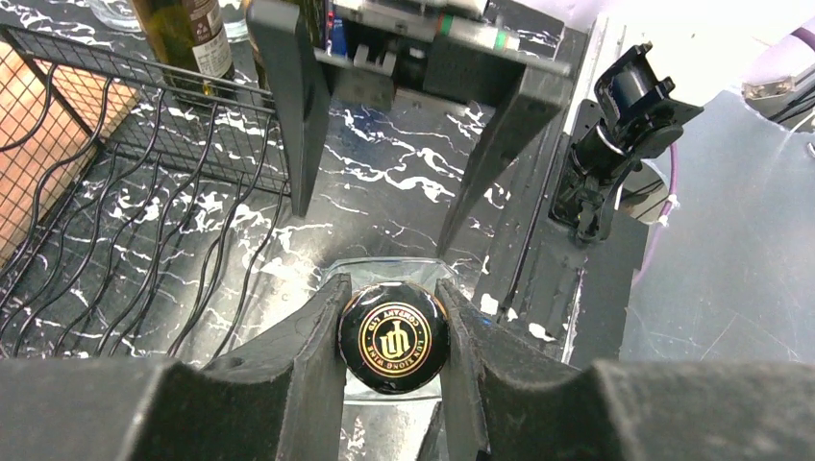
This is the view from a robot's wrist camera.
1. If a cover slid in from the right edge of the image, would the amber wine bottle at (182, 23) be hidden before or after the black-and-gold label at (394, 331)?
after
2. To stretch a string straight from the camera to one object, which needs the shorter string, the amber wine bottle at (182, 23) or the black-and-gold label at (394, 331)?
the black-and-gold label
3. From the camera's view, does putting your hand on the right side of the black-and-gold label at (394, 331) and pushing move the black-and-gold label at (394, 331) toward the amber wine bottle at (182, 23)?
yes
